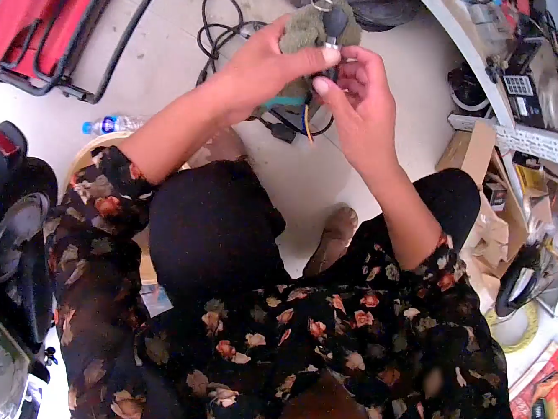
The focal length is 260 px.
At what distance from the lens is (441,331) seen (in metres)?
0.21

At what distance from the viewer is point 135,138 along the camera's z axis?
0.681ft

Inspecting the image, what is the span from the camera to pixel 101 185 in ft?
0.67

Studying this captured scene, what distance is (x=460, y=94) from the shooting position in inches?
23.98

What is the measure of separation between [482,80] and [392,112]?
19.29 inches

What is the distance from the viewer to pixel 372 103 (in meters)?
0.21

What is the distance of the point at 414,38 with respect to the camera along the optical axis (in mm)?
606

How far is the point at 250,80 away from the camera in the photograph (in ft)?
0.65

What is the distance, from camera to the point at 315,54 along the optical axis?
196mm

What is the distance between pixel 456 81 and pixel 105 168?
0.90 m

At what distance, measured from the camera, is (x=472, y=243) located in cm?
91.7

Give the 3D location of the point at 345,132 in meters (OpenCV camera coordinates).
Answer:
(0.066, -0.075, 0.239)

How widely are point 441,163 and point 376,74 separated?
668 mm

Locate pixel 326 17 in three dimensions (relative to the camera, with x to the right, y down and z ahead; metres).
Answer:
(0.049, -0.180, 0.192)

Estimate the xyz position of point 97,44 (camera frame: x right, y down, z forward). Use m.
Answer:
(-0.478, -0.442, 0.452)
